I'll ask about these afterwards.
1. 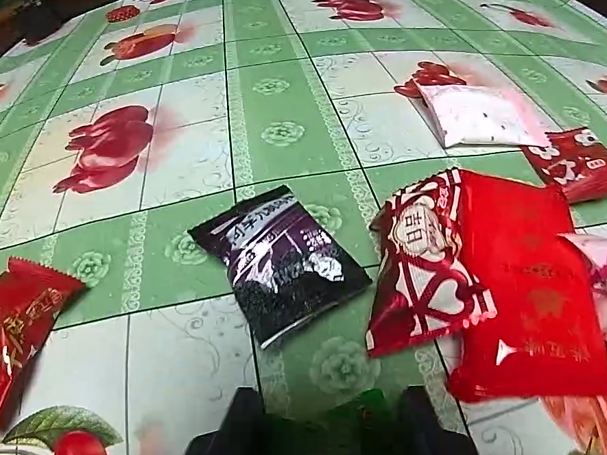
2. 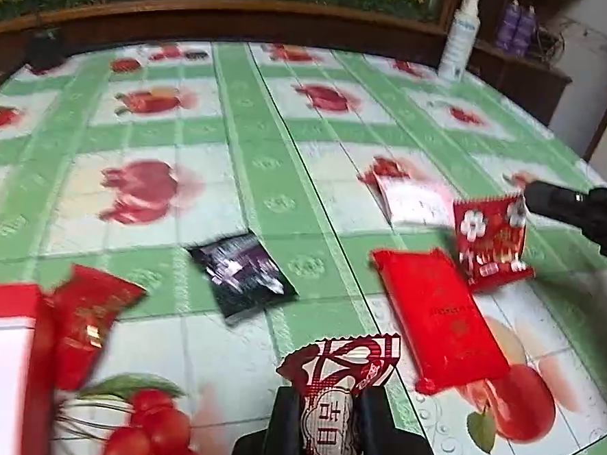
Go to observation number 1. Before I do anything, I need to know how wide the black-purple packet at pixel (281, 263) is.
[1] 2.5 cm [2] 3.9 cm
[2] 3.9 cm
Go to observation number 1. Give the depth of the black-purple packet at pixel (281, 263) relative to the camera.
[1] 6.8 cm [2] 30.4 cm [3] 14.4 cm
[3] 14.4 cm
